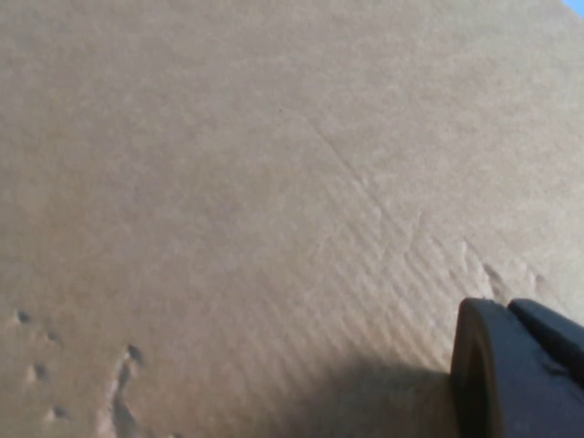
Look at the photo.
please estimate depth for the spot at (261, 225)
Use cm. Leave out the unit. 13.0
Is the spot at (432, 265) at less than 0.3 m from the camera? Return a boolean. True
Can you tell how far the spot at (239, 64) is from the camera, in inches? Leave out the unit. 6.4
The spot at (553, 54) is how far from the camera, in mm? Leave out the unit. 214
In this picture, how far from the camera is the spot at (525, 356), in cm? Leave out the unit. 9.1
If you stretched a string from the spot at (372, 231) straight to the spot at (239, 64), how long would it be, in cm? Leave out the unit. 6.6
